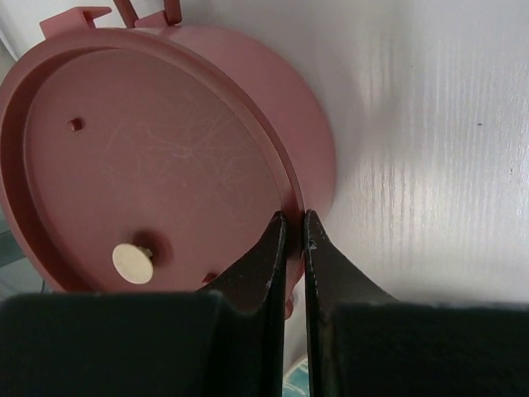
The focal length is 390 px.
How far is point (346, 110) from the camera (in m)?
0.19
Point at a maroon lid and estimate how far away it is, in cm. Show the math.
Position in the image: (126, 142)
Edge pixels: (46, 42), (206, 274)
Size in pixels = sqrt((206 - 46)^2 + (274 - 42)^2) = 282 px
True size ≈ 11.4 cm
Distance from the camera = focal length * true size / size in pixels = 390 * 11.4 / 282 = 15.8 cm
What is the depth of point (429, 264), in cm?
20.0
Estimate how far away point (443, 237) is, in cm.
19.2
